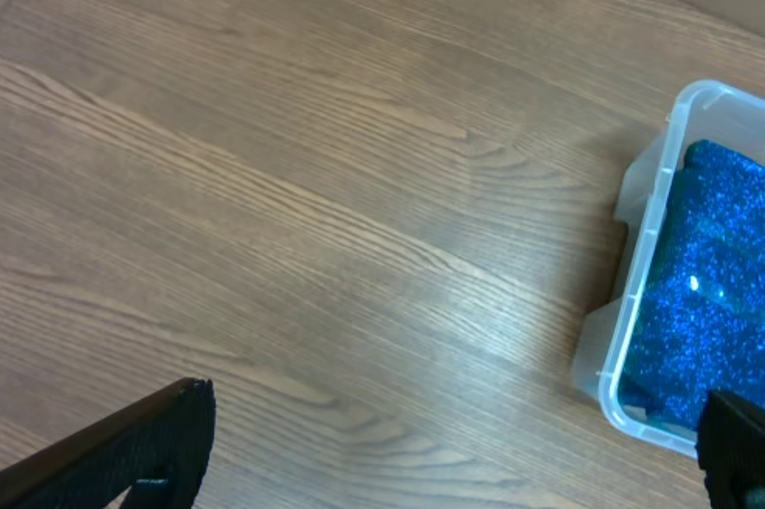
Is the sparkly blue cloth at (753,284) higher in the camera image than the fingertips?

yes

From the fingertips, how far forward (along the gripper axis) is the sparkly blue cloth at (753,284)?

approximately 24.4 cm

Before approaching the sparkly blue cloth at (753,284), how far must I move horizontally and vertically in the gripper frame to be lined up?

right by 22.1 cm / down by 12.6 cm

